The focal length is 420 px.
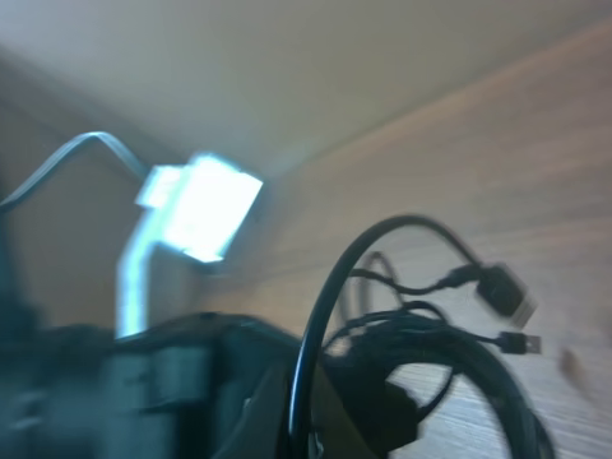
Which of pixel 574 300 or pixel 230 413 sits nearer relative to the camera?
pixel 230 413

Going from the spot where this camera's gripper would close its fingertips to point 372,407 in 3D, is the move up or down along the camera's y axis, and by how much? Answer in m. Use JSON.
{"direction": "down", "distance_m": 0.030}

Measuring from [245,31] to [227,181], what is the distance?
520 millimetres

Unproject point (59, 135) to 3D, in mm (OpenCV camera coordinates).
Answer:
(-523, -199, 860)

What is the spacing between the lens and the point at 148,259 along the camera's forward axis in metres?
0.142

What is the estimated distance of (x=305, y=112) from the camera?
0.698 metres

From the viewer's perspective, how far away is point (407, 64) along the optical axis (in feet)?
1.807

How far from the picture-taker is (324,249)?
1.993 ft

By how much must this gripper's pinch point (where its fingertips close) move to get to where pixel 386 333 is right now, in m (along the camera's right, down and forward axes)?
(0.034, 0.006, 0.069)

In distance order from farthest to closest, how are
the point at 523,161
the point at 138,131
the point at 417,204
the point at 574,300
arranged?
1. the point at 138,131
2. the point at 417,204
3. the point at 523,161
4. the point at 574,300

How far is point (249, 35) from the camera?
595 millimetres

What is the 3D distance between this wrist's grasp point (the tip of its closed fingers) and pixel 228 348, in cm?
4.8

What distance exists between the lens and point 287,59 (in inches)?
24.07

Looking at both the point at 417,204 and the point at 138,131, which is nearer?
the point at 417,204

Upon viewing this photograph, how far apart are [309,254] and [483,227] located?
29.3 centimetres

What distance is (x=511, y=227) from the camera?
369 millimetres

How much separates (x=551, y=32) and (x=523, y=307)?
0.316 metres

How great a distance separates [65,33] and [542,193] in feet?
2.599

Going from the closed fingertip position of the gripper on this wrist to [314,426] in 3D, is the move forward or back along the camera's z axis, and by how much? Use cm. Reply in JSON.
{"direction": "back", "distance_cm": 3.2}

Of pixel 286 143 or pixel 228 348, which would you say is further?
pixel 286 143

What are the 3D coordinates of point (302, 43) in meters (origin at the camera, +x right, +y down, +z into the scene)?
(-0.005, -0.260, 0.577)

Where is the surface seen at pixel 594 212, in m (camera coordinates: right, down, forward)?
(0.221, -0.013, 0.318)

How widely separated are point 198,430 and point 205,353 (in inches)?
1.02

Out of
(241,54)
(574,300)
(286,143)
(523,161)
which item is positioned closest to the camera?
(574,300)

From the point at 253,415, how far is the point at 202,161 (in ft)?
0.338

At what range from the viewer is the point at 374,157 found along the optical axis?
0.627 m

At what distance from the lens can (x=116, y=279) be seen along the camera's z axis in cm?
87.0
